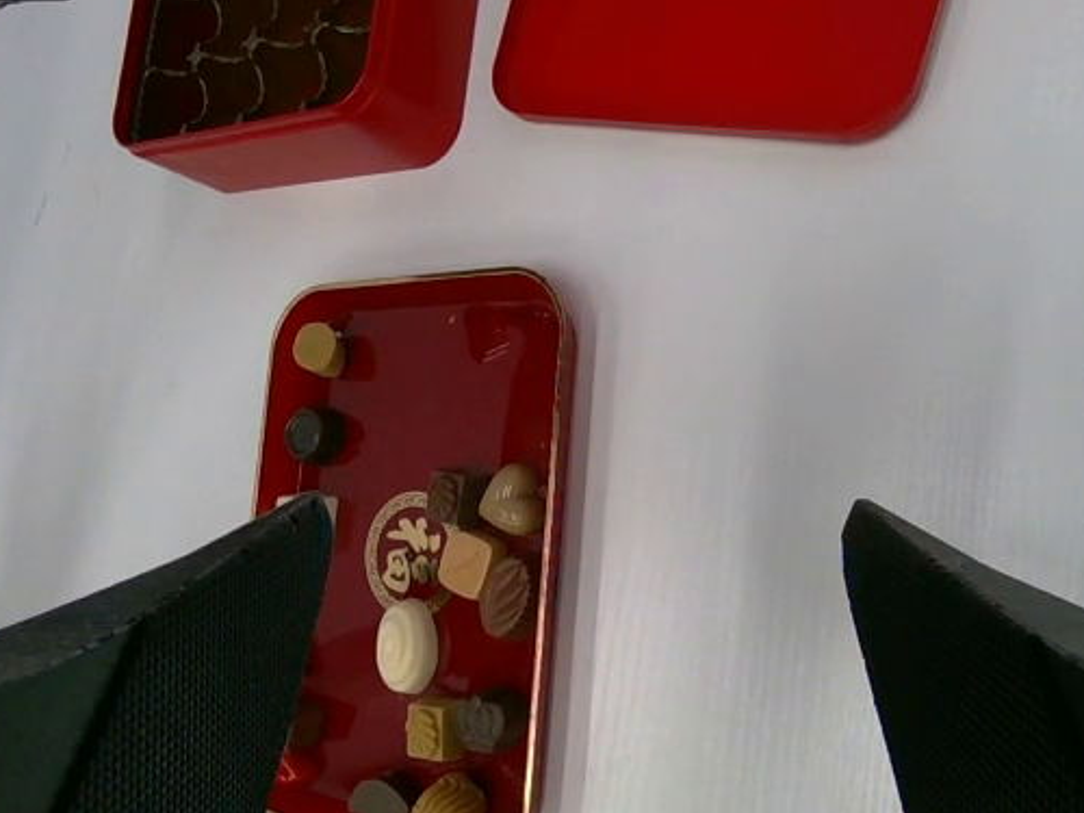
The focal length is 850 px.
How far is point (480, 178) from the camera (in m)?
0.385
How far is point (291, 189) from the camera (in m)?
0.448
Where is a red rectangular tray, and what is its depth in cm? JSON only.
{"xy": [402, 118], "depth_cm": 36.9}
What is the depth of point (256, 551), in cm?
11.8
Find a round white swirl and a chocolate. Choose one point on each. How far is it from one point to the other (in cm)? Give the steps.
Round white swirl: pixel (406, 644), depth ≈ 35.1 cm
Chocolate: pixel (493, 720), depth ≈ 32.1 cm
Difference in the image plane ≈ 4.5 cm
Depth difference = 35.1 - 32.1 = 3.0 cm
Distance = √(difference in the image plane² + depth difference²) = √(4.5² + 3.0²) = 5.4 cm
